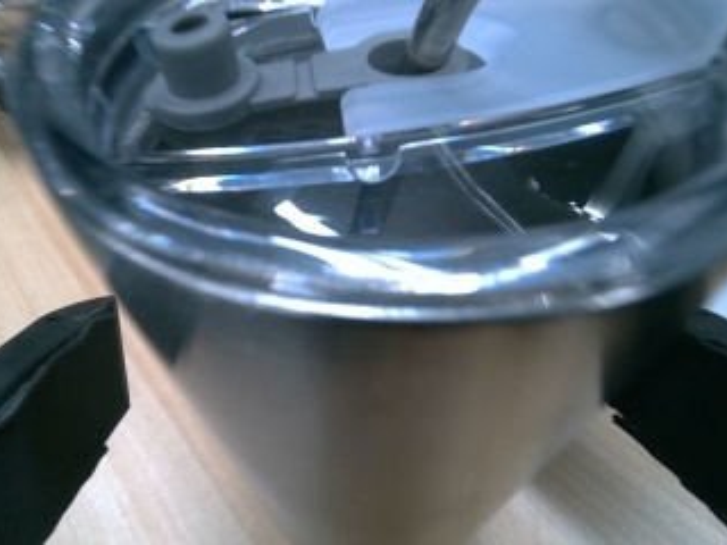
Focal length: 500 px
Between point column 128, row 489 and point column 3, row 200, the more distant from the lens is point column 3, row 200.
Point column 151, row 464 has a depth from the camera of 0.190 meters.
Of point column 12, row 289 and point column 678, row 518, the one nearer the lens is point column 678, row 518.
Point column 151, row 502 appears at a camera distance of 0.181 meters.
From where the picture was taken, point column 185, row 512 is about 0.179 meters away.
